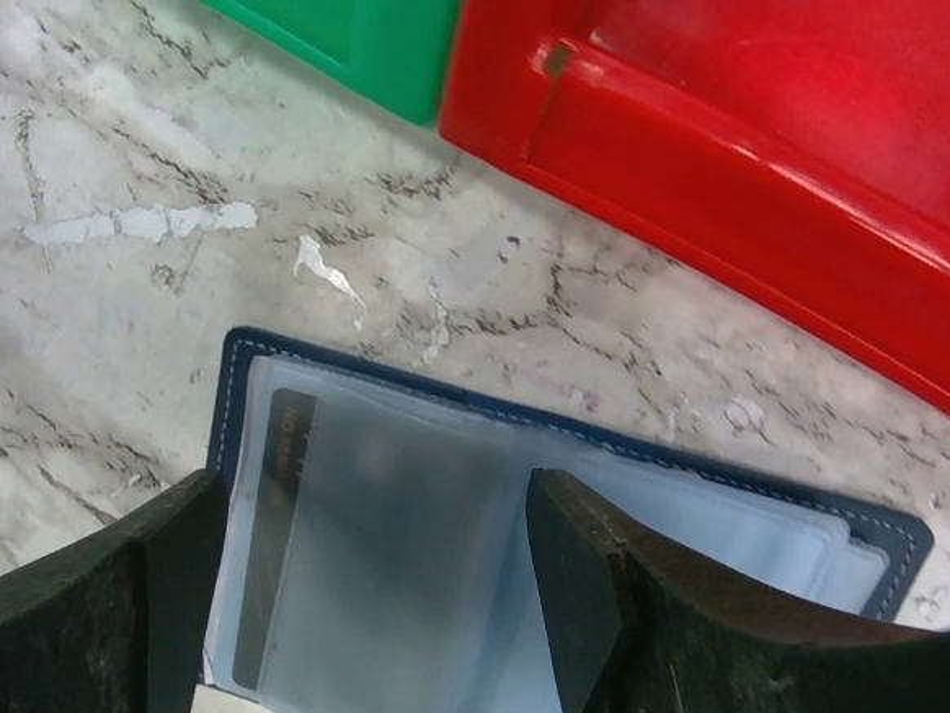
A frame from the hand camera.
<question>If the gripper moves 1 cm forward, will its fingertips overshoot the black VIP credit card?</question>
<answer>No</answer>
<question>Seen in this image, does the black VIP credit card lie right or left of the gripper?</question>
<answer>left</answer>
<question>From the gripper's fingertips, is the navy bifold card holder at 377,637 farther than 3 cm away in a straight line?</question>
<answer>Yes</answer>
